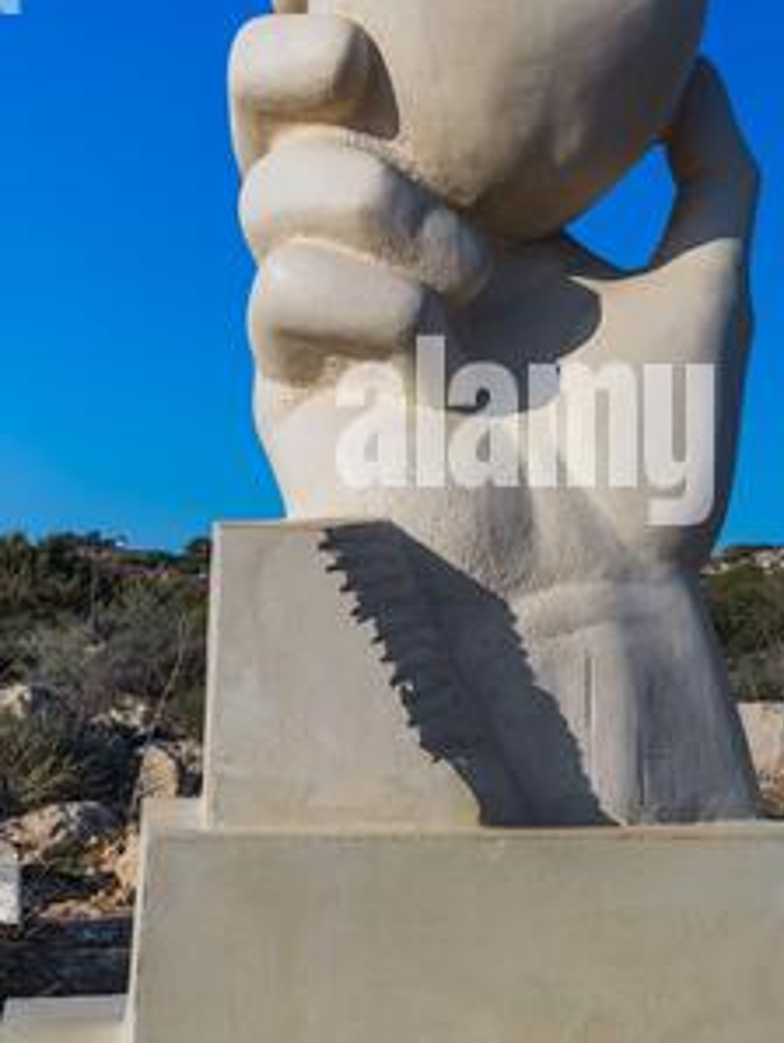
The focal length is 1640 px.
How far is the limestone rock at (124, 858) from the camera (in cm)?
757.4
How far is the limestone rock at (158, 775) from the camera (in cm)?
864.8
